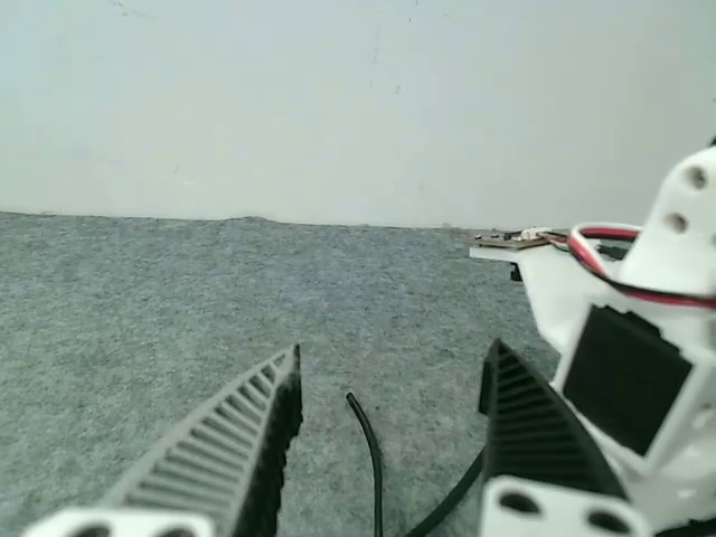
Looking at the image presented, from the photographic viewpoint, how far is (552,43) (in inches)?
15.47

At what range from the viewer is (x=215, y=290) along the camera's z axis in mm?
383

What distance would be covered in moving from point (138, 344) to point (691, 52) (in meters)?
0.467

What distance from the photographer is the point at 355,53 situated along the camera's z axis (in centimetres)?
39.8

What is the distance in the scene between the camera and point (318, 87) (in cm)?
41.2

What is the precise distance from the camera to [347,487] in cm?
25.2

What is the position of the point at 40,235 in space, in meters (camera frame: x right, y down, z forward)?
(-0.272, -0.029, 0.438)

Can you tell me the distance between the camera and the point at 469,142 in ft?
1.433

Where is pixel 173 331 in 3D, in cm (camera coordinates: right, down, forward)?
(-12.3, 4.2, 34.4)

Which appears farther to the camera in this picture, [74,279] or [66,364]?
[74,279]

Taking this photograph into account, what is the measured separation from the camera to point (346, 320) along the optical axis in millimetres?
359

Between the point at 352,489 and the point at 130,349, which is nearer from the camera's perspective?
the point at 352,489

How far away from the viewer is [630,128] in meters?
0.429

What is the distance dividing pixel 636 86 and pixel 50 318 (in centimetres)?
47.8

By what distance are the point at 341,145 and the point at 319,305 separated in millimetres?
150

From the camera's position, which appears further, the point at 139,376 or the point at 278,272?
the point at 278,272

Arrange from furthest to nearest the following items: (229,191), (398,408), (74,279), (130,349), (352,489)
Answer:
(229,191) > (74,279) > (130,349) > (398,408) > (352,489)

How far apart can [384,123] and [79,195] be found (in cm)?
28.3

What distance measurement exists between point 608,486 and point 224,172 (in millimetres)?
423

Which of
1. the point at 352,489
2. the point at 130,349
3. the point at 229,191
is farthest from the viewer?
the point at 229,191

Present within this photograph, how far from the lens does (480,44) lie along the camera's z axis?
15.51 inches

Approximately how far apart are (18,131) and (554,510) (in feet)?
1.641

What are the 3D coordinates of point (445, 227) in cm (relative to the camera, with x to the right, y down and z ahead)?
(8.6, -4.0, 47.7)
